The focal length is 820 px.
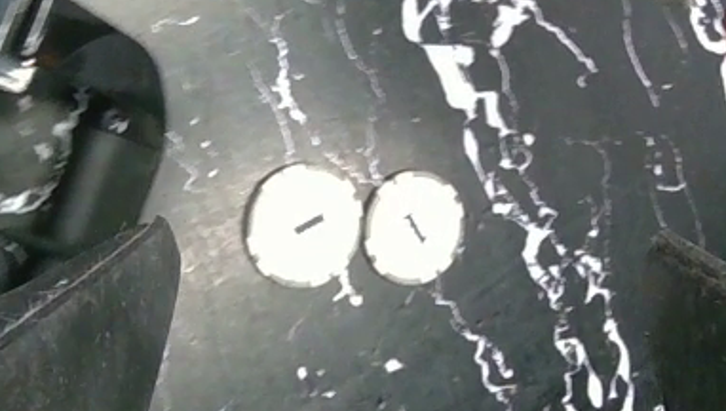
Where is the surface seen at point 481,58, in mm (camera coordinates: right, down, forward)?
(44, -54, 298)

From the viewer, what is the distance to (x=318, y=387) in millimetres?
280

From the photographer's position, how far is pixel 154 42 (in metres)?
0.243

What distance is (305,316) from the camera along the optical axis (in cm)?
27.5

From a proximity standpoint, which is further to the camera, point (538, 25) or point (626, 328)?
point (626, 328)

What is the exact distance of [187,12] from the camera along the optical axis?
24.7cm

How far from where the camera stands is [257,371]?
27.0cm

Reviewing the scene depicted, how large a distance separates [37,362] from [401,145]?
0.196 m

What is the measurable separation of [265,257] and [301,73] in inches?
2.36

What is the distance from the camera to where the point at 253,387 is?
10.59 inches

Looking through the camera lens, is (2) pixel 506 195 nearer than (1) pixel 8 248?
No

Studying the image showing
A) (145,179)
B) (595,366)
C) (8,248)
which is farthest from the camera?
(595,366)

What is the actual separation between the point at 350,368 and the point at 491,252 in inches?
2.70

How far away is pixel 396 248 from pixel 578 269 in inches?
3.49

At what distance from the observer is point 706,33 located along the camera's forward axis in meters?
0.354

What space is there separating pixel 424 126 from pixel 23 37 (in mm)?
144

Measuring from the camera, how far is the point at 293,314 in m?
0.273

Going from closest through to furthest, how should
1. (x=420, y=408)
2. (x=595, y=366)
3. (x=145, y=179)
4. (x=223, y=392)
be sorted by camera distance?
(x=145, y=179), (x=223, y=392), (x=420, y=408), (x=595, y=366)

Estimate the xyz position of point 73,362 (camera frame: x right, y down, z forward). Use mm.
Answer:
(-38, 20, 111)

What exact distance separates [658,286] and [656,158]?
0.226m

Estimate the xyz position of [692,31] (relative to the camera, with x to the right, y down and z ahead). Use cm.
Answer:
(14.6, -7.7, 35.0)

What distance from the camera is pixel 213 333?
10.28 inches

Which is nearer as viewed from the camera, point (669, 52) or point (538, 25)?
point (538, 25)
